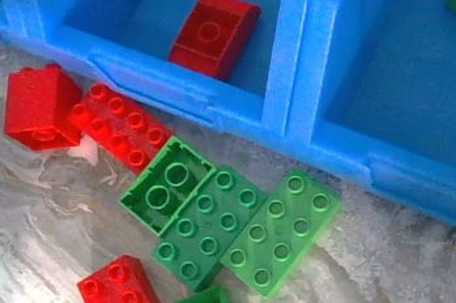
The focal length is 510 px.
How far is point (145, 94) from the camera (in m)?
0.283
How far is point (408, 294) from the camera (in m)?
0.263
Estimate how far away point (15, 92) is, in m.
0.297
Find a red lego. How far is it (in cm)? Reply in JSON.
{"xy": [216, 31], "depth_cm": 29.6}
